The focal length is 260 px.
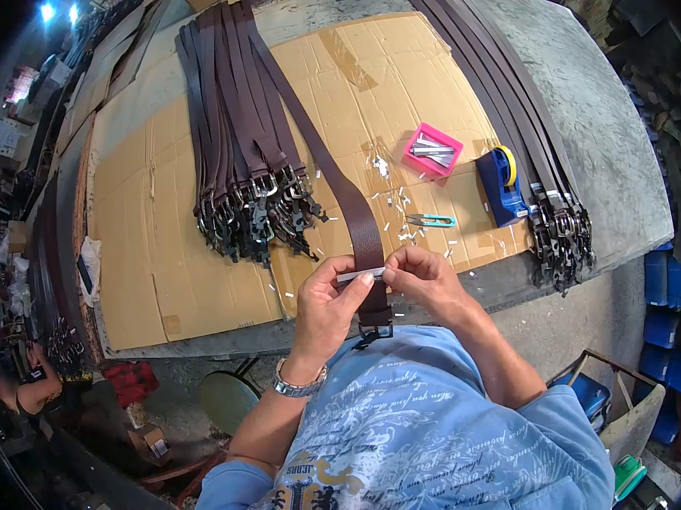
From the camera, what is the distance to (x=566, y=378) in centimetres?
100.0

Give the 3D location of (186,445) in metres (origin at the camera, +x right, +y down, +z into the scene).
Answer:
(-1.116, 1.342, 1.253)

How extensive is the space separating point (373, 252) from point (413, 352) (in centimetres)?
17.1

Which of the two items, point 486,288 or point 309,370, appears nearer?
point 309,370

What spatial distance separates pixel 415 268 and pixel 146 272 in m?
0.74

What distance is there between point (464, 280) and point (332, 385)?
344 millimetres

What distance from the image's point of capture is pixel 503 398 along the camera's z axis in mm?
278

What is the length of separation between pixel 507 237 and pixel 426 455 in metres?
0.47

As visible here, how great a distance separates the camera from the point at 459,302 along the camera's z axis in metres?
0.27

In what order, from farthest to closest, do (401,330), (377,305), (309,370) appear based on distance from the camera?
(401,330)
(377,305)
(309,370)

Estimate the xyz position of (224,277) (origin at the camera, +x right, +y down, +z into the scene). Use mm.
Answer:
(-279, 53, 585)

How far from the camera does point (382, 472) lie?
172mm

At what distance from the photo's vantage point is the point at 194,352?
1.941ft

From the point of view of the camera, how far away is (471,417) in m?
0.21

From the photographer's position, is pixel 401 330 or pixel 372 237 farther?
pixel 401 330

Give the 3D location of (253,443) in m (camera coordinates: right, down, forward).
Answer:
(-0.117, 0.247, 0.266)

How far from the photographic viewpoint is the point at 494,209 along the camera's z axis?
486 mm

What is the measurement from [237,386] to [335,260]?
2.400ft

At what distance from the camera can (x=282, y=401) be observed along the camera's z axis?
279 millimetres

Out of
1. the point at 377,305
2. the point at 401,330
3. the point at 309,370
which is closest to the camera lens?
the point at 309,370

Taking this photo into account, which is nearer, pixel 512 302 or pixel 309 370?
pixel 309 370

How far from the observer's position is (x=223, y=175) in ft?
1.71

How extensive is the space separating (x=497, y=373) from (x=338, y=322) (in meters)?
0.23
